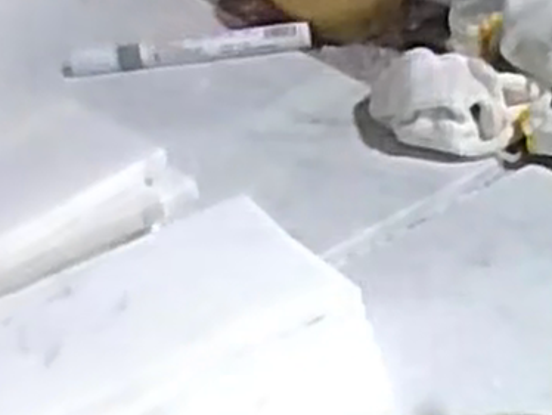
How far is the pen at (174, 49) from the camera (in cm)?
69.8
